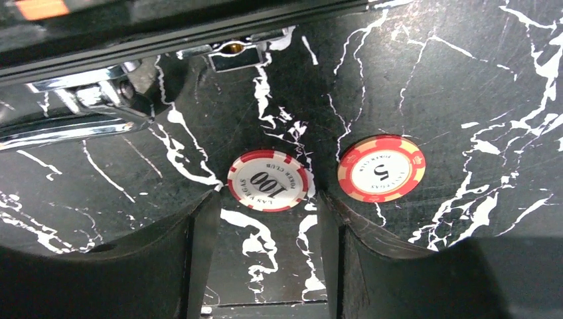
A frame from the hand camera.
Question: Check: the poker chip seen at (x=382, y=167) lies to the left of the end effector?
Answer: No.

